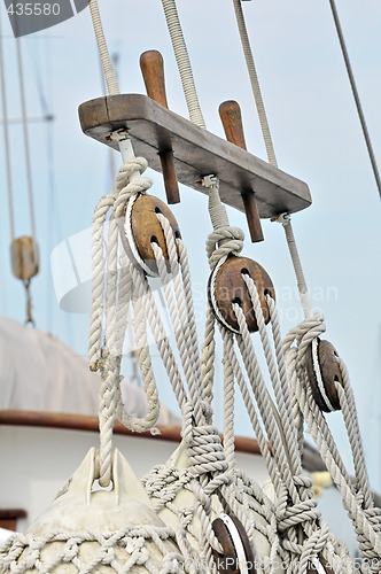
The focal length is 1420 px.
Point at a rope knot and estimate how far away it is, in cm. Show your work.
Pixel: (205, 451)
Edge pixels: (200, 426), (211, 472)
Apparent span = √((211 − 200)² + (472 − 426)²) = 47 px
Physical span ≈ 10.2 cm
Distance = focal length × physical span / apparent span = 1420 × 10.2 / 47 = 308.2 cm
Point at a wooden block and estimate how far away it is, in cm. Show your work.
Pixel: (194, 152)
Edge pixels: (84, 103), (309, 204)
Apparent span = √((309 − 84)² + (204 − 103)²) = 247 px
Physical span ≈ 59.6 cm
Distance = focal length × physical span / apparent span = 1420 × 59.6 / 247 = 342.6 cm
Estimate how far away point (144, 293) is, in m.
3.16
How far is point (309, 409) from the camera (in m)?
3.60
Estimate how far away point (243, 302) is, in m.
3.32
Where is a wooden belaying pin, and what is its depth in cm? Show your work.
Pixel: (160, 97)
Edge pixels: (149, 49), (173, 202)
Apparent span = √((173 − 149)² + (202 − 49)²) = 155 px
Physical span ≈ 36.9 cm
Distance = focal length × physical span / apparent span = 1420 × 36.9 / 155 = 338.1 cm
